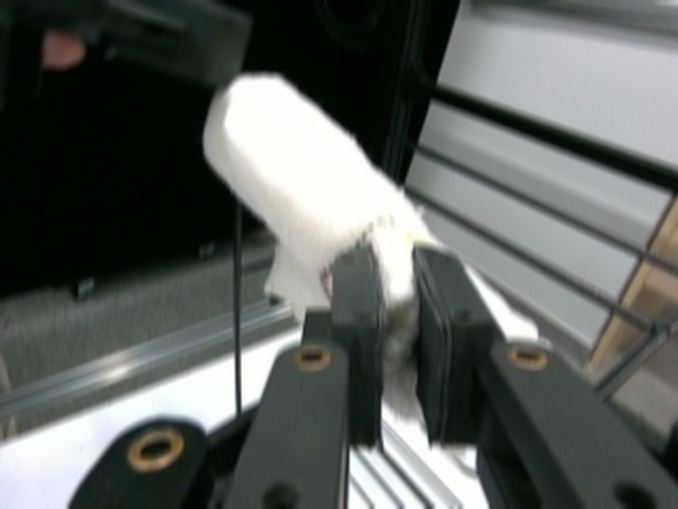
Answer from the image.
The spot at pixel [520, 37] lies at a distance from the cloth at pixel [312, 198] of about 138 cm.
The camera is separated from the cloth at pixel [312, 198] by 13 cm.
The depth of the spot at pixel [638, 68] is 106 cm.
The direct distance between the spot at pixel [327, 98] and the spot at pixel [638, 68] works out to 83 cm.
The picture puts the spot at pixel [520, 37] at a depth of 127 cm.
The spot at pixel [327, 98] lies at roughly 142 cm from the camera.
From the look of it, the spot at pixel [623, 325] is 132 cm from the camera.
